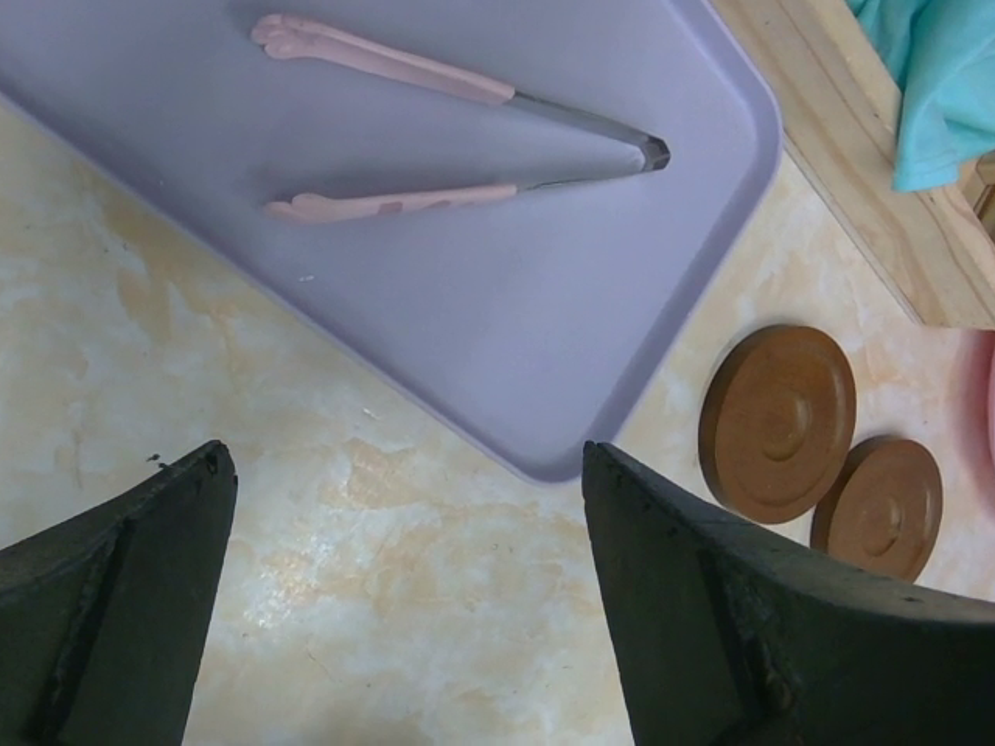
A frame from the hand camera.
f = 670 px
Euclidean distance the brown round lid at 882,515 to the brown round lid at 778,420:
122mm
